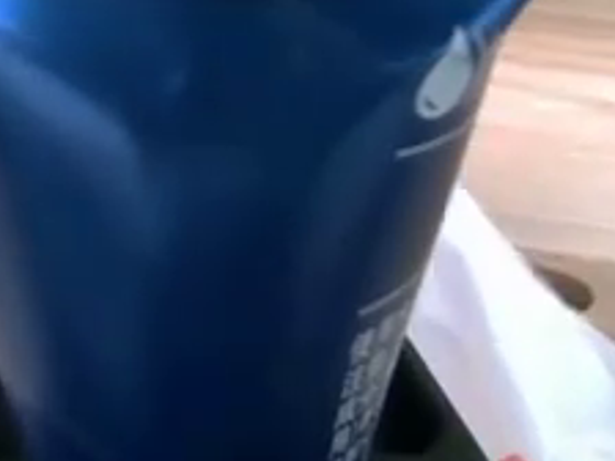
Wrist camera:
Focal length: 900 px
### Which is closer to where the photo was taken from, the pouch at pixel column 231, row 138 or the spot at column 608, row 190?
pouch at pixel column 231, row 138

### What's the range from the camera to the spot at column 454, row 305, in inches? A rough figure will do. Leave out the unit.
9

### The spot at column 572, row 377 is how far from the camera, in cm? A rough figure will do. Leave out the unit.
23

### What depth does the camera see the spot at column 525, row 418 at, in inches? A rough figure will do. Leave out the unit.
9

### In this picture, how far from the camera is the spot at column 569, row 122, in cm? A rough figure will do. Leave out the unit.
42

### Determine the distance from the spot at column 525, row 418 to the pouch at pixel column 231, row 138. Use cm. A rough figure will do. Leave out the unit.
19

